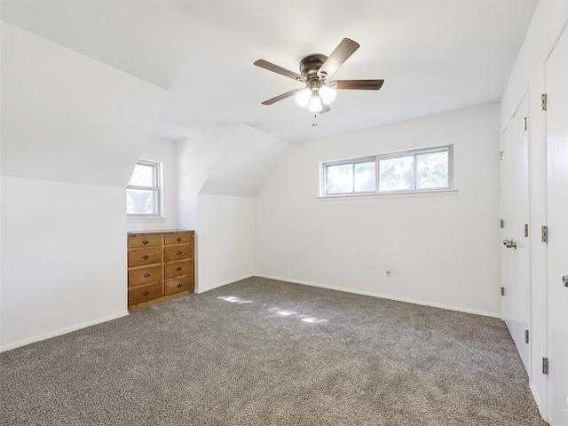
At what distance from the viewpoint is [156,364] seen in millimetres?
2066

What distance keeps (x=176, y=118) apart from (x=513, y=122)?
3524mm

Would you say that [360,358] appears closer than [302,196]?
Yes

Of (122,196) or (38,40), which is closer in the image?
(38,40)

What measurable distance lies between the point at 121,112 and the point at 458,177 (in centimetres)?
372

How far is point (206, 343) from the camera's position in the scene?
2393 mm

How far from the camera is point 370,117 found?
11.1ft

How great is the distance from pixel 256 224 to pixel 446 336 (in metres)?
3.44

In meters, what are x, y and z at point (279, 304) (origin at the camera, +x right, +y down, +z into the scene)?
(-0.06, 1.19, 3.44)

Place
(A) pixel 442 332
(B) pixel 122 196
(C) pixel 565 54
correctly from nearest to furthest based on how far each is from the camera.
(C) pixel 565 54 < (A) pixel 442 332 < (B) pixel 122 196

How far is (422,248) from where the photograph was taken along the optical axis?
339 centimetres

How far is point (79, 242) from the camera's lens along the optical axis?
2807 millimetres

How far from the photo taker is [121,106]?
2486 millimetres

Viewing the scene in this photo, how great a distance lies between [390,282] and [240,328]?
2121mm

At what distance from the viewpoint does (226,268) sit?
4.52m

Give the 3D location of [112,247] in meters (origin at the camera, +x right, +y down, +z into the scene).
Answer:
(-1.99, 0.40, 3.07)

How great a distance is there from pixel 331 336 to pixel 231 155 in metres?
2.72

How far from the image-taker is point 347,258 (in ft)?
13.1

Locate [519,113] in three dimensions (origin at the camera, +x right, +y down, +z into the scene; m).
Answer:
(1.78, -0.75, 2.01)

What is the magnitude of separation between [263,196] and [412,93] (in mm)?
2955

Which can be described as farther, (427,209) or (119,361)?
(427,209)

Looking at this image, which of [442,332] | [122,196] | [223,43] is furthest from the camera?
[122,196]

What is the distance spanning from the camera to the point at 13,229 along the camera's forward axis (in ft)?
7.80
